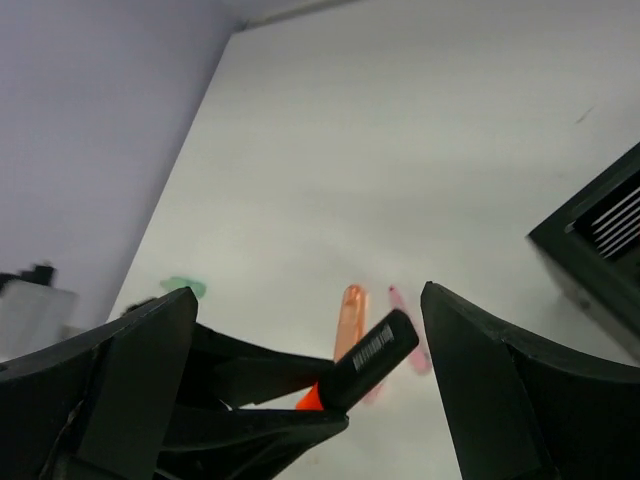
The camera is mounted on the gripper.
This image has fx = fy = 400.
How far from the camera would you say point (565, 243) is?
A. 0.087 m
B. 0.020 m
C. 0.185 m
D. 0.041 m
C. 0.185 m
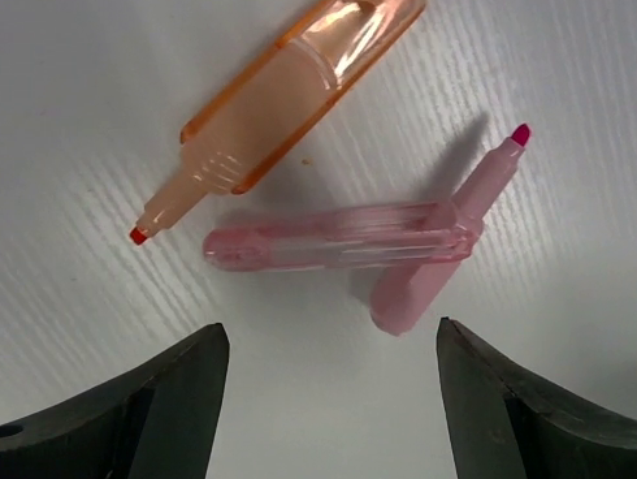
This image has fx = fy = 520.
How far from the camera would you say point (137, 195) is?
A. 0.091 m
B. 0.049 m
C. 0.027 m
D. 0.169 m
D. 0.169 m
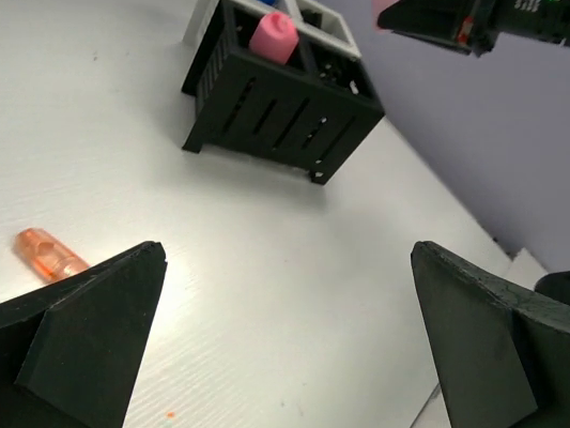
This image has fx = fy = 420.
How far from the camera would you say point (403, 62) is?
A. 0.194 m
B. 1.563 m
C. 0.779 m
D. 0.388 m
C. 0.779 m
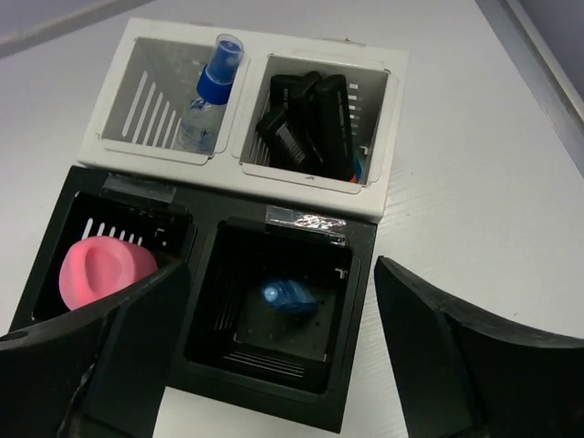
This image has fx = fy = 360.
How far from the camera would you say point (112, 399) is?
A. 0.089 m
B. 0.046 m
A. 0.089 m
